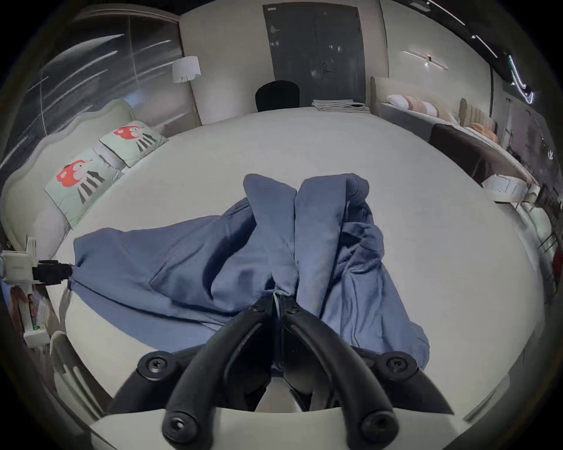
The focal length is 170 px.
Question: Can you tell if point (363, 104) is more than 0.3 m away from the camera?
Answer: yes

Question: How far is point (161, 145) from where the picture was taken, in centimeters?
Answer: It's about 91.1 cm away.

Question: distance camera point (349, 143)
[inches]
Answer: I'd estimate 14.0 in.

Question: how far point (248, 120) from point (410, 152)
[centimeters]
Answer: Best guess: 79.3 cm.

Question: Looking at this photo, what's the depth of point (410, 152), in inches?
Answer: 12.6 in or so.

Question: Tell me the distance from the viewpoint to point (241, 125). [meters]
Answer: Around 0.687 m.

